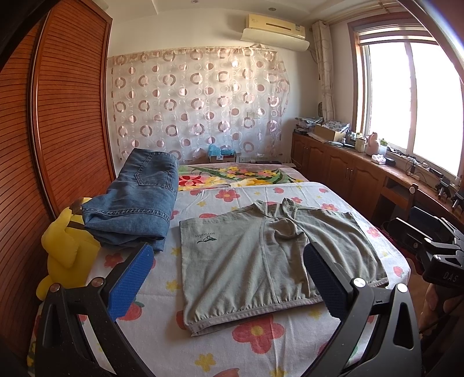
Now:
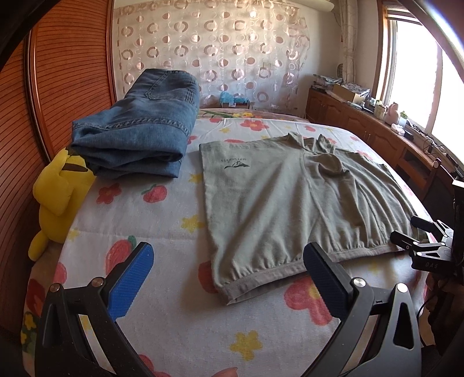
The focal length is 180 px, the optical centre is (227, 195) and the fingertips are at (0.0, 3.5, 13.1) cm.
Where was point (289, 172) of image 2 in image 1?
[248, 242]
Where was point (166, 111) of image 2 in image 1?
[151, 201]
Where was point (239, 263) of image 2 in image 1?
[200, 312]
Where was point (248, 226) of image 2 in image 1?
[209, 288]
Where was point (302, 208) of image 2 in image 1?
[251, 273]
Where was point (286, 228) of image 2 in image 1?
[237, 288]
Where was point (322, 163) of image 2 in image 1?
[278, 229]
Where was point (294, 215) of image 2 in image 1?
[244, 278]
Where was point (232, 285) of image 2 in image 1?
[194, 325]
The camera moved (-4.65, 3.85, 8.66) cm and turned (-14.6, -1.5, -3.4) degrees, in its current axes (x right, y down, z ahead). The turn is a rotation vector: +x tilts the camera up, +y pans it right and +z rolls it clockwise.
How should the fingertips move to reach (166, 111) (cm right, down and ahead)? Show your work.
In image 1: (151, 201)
Lens distortion: too large to triangulate
Estimated depth ≈ 21.2 cm
Right of the camera ≈ -8.2 cm
Down from the camera ≈ -11.2 cm
Offset = (right, down, depth) - fingertips = (-8.2, -11.2, 21.2) - (0.0, 3.5, 13.1) = (-8.2, -14.7, 8.1) cm
Would closing now pinch that exact spot? no
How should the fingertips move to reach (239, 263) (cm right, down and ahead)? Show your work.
In image 1: (200, 312)
Lens distortion: too large to triangulate
Estimated depth ≈ 14.1 cm
Right of the camera ≈ 1.0 cm
Down from the camera ≈ 5.6 cm
Offset = (right, down, depth) - fingertips = (1.0, 5.6, 14.1) - (0.0, 3.5, 13.1) = (1.0, 2.1, 1.0) cm
Would closing now pinch that exact spot? no
